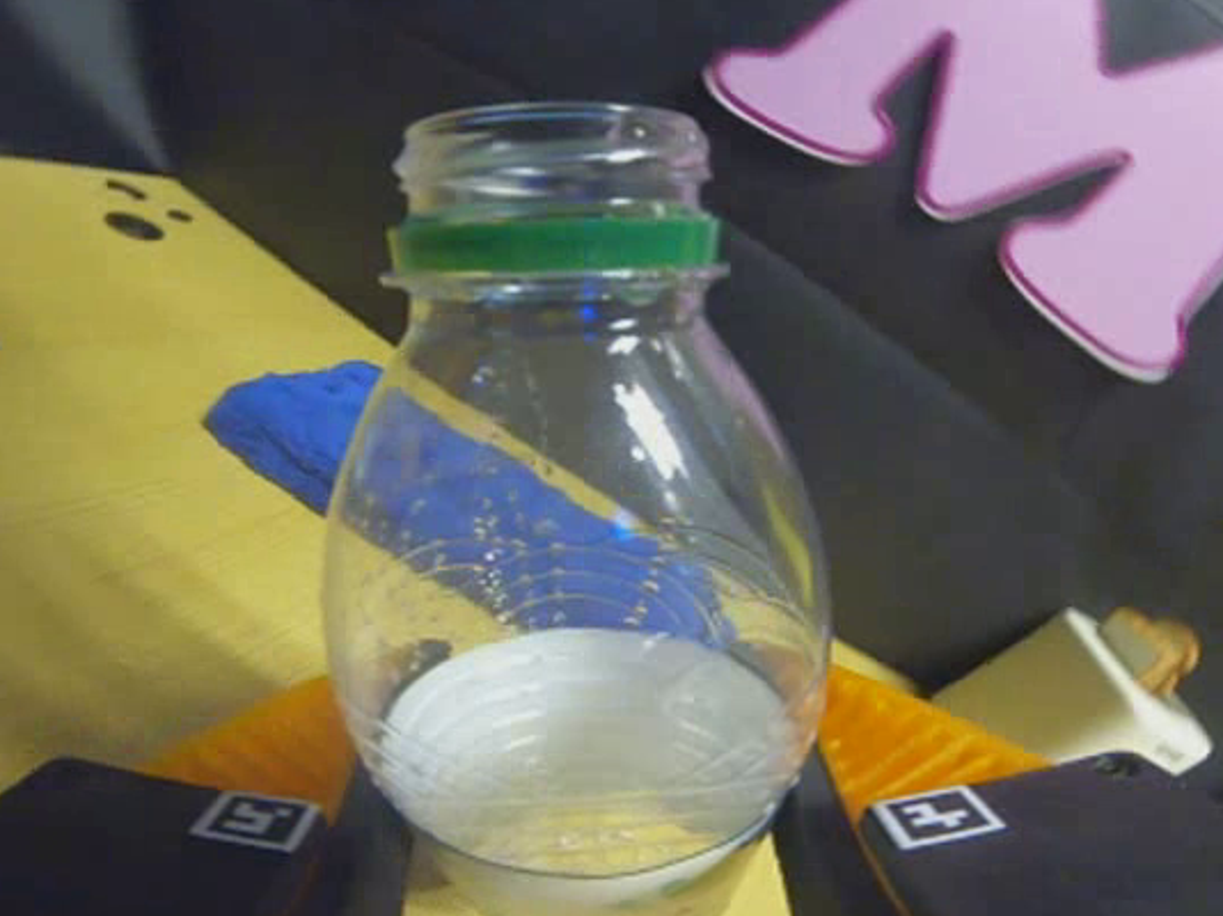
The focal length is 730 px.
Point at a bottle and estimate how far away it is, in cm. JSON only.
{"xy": [578, 578], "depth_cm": 7.6}
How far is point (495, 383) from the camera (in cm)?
7.8
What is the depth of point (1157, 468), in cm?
44.3
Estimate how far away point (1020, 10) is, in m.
0.377
